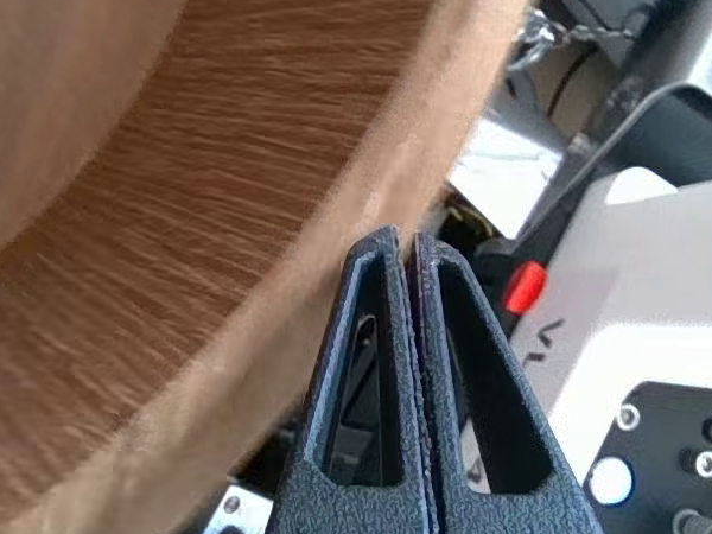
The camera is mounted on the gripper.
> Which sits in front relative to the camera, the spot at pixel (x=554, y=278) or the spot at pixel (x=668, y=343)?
The spot at pixel (x=668, y=343) is closer.
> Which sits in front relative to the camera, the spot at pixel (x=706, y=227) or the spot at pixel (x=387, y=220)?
The spot at pixel (x=387, y=220) is closer.
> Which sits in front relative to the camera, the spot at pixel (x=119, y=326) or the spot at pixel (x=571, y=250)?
The spot at pixel (x=119, y=326) is closer.
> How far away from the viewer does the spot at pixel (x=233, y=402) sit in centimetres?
11.0 cm or so.
